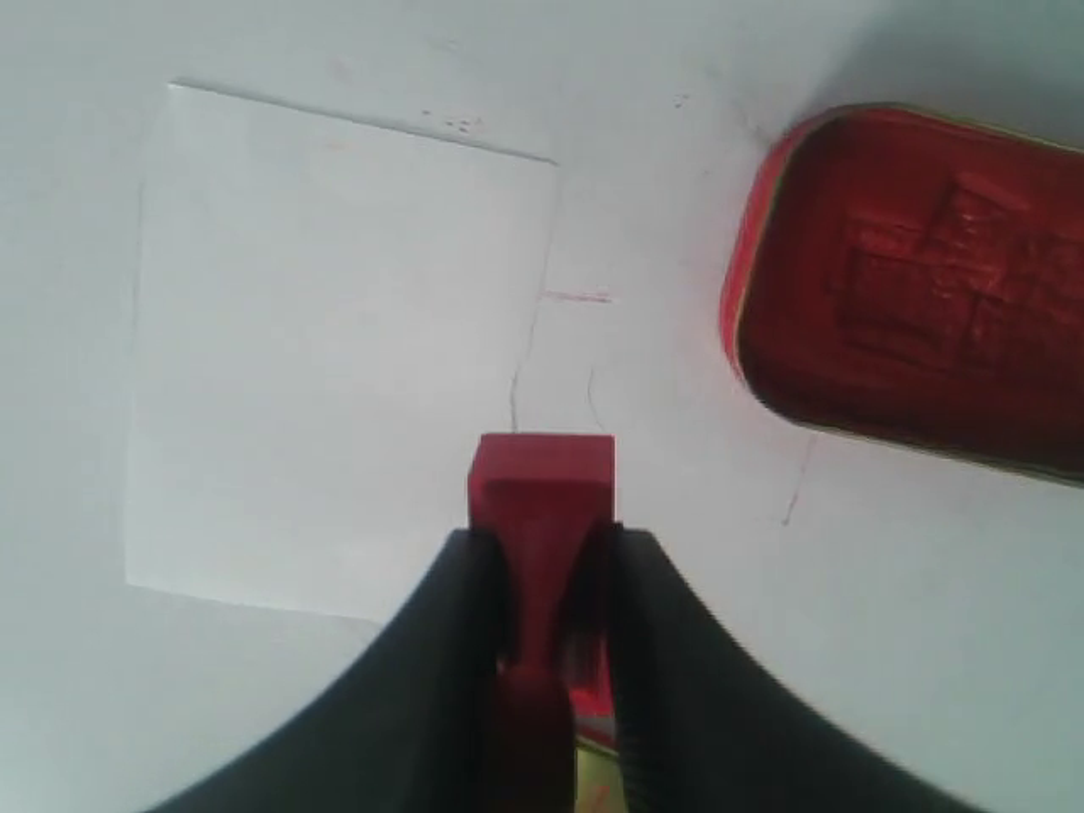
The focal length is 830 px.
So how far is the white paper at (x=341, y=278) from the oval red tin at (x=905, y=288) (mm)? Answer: 153 millimetres
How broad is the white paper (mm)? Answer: 105 millimetres
